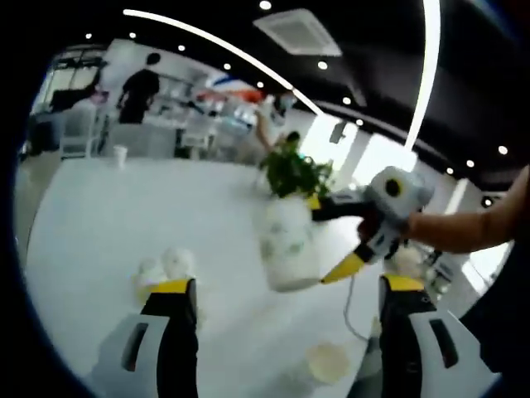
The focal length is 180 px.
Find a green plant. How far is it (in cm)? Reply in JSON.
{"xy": [293, 173], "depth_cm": 73.3}
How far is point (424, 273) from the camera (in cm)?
241.9
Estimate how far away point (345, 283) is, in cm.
49.7
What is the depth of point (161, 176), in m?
0.631
